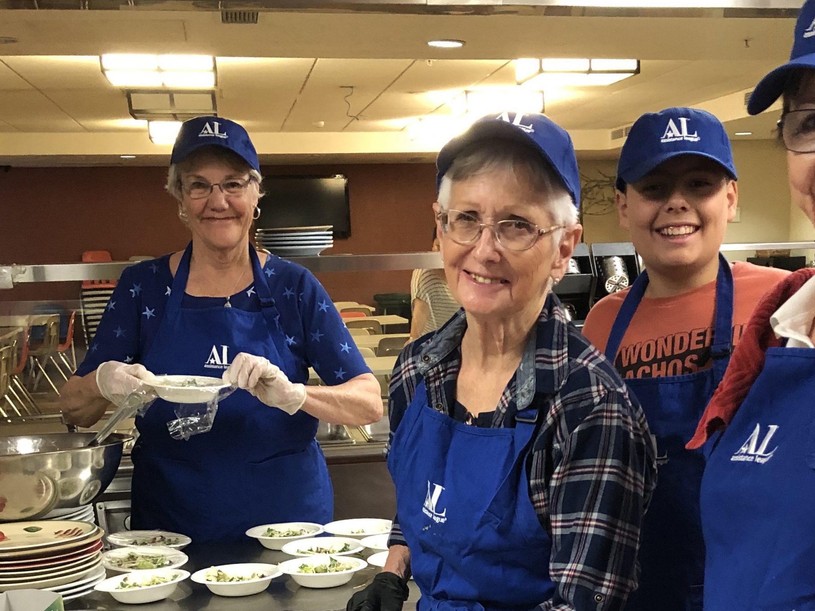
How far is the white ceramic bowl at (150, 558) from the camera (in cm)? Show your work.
Opposite edges: (103, 561), (185, 553)
Real size ≈ 19.1 cm
Size in the image = √((185 − 103)² + (561 − 553)²) = 82 px
Focal length ≈ 930 px
Distance from the camera = focal length × real size / size in the image = 930 × 19.1 / 82 = 216.6 cm
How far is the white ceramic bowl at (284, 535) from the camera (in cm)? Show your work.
Opposite edges: (245, 534), (323, 528)
Real size ≈ 19.8 cm
Size in the image = √((323 − 245)² + (534 − 528)²) = 78 px
Distance from the camera = focal length × real size / size in the image = 930 × 19.8 / 78 = 236.1 cm
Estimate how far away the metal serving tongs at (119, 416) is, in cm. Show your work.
Opposite edges: (88, 444), (154, 390)
Real size ≈ 19.7 cm
Size in the image = √((154 − 88)² + (444 − 390)²) = 85 px
Distance from the camera = focal length × real size / size in the image = 930 × 19.7 / 85 = 215.5 cm
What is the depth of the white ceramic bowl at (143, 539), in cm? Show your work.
Opposite edges: (106, 537), (191, 540)
Real size ≈ 21.2 cm
Size in the image = √((191 − 106)² + (540 − 537)²) = 85 px
Distance from the camera = focal length × real size / size in the image = 930 × 21.2 / 85 = 232.0 cm
